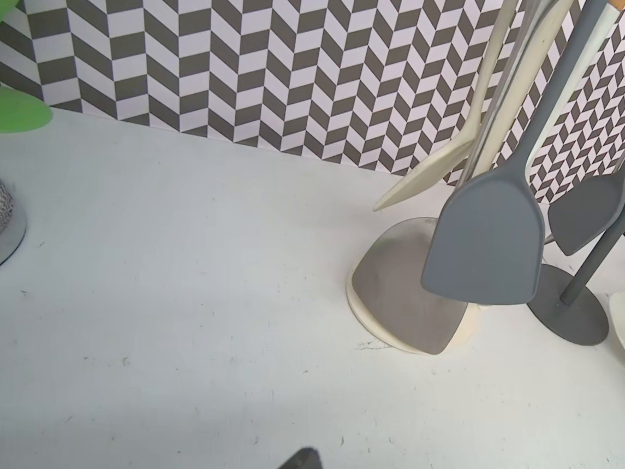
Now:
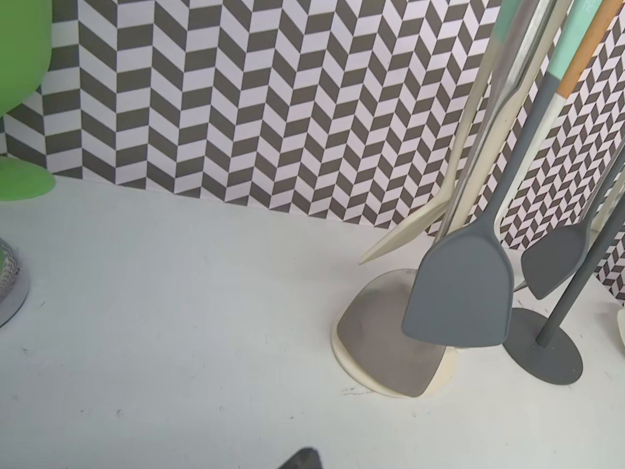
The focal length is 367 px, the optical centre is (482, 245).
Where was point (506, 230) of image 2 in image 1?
[530, 180]
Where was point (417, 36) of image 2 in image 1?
out of view
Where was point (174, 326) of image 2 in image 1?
[181, 271]
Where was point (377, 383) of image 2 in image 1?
[395, 338]
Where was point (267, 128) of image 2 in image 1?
[274, 59]
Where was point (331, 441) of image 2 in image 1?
[348, 397]
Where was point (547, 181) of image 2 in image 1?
[576, 128]
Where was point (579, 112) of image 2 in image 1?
[617, 48]
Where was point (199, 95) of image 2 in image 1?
[197, 18]
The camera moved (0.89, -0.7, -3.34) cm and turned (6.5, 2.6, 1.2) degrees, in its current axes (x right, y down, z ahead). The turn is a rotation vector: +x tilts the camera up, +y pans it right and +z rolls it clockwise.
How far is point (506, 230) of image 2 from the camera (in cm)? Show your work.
Match in image 1: (530, 180)
Lens distortion: small
Without the rotation = (530, 180) rotated by (-6.5, -2.6, -1.2) degrees = (512, 222)
Parallax in y = 222 - 230 = -8 px, too small to triangulate
Estimated depth ~ 76.0 cm
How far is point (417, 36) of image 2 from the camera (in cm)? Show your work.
Match in image 1: out of view, so can't triangulate
Estimated depth ~ 47.4 cm
